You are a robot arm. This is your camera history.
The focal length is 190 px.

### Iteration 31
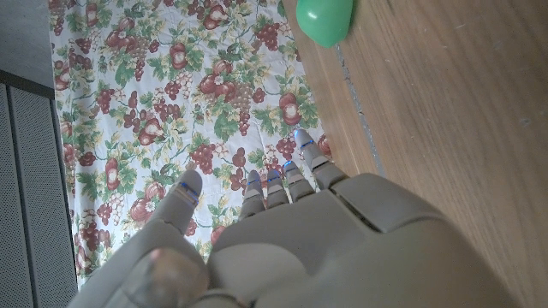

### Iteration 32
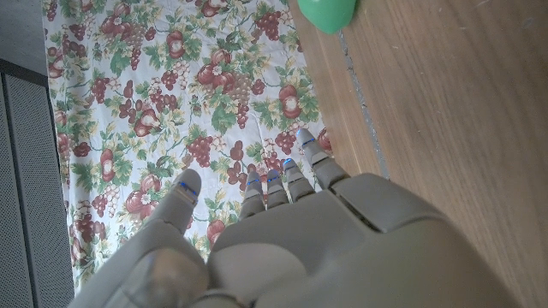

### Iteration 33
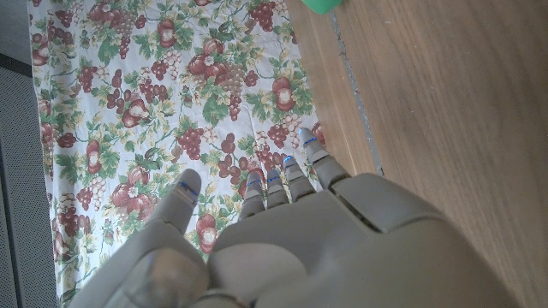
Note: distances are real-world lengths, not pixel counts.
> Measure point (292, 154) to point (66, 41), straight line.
32.9 inches
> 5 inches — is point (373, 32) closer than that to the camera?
No
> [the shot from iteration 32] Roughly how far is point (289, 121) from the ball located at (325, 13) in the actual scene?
13.5 inches
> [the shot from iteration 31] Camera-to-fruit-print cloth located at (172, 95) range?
25.1 inches
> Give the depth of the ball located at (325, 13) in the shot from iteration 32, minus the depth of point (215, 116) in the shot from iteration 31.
-15.1 inches
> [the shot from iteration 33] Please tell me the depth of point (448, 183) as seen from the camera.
6.4 inches
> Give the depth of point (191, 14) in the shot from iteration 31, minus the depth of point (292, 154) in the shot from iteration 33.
5.5 inches
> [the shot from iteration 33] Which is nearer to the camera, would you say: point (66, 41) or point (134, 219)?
Point (134, 219)
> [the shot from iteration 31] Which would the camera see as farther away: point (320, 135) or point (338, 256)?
Point (320, 135)
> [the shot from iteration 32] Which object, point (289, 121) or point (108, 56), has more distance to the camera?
Point (108, 56)
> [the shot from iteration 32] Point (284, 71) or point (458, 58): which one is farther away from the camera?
Point (284, 71)
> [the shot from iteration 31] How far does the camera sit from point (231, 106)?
24.0 inches
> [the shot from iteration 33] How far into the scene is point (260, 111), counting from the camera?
21.9 inches
